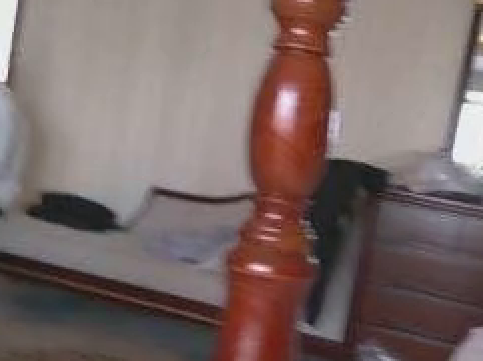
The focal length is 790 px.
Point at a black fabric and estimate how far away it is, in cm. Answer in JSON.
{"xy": [80, 214], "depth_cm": 395.7}
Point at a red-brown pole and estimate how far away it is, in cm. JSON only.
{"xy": [270, 270], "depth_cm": 73.6}
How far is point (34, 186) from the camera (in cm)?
431.5
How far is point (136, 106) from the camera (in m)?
4.124
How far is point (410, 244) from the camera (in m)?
3.320
